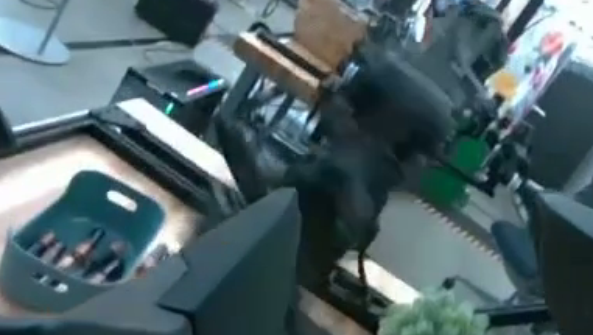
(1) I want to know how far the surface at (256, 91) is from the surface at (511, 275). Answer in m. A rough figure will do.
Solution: I get 1.6m.
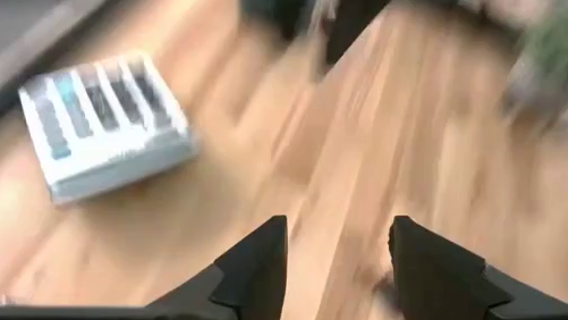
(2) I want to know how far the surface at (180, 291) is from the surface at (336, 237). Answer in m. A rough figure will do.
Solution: I get 0.3m.
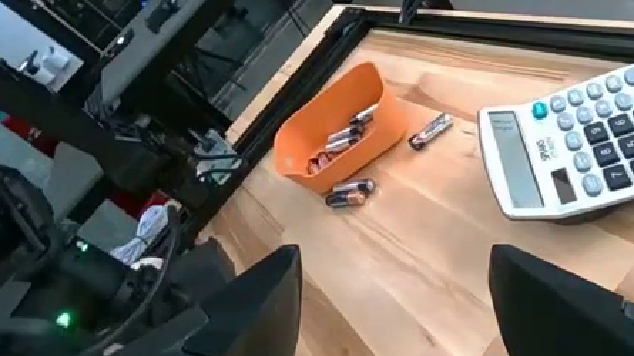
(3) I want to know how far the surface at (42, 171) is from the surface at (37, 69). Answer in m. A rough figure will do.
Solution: I get 0.8m.
